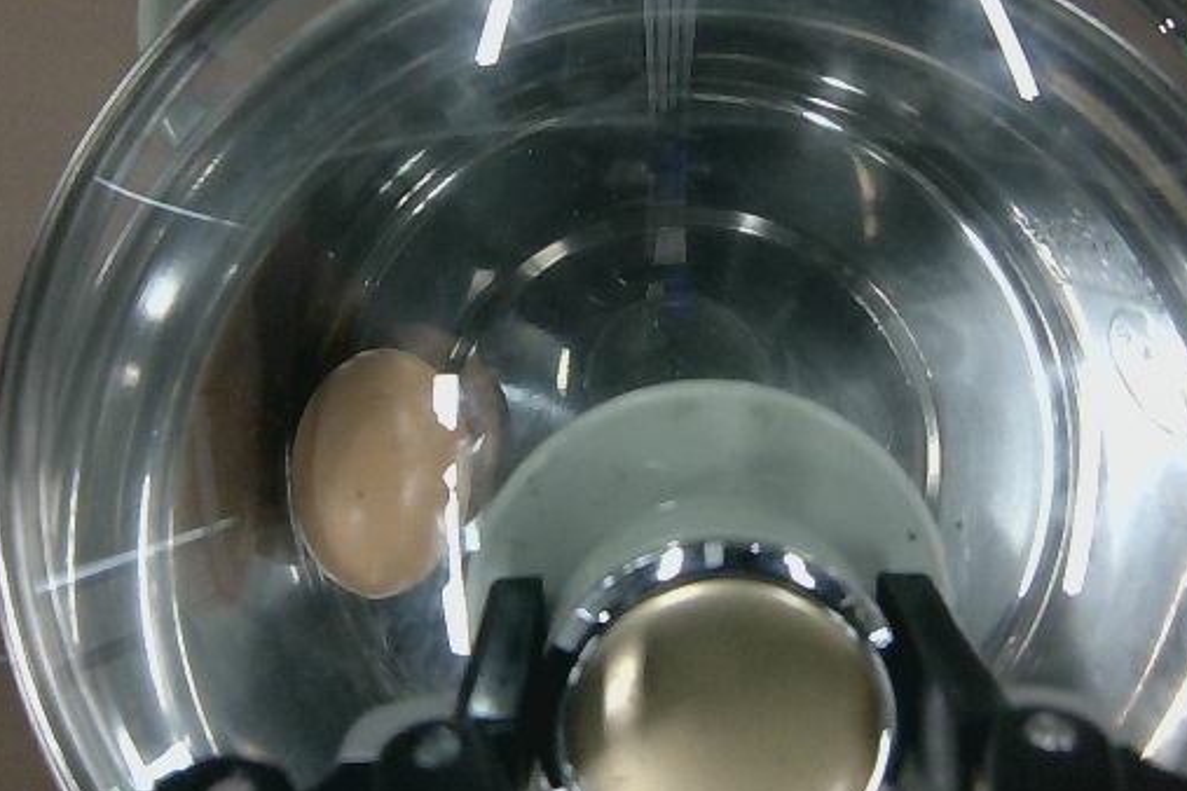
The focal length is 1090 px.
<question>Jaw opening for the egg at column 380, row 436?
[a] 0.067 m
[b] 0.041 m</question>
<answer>b</answer>
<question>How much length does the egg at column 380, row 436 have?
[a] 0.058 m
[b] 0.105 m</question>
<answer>a</answer>
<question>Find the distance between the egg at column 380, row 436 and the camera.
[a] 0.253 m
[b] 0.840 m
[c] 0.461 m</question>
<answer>a</answer>
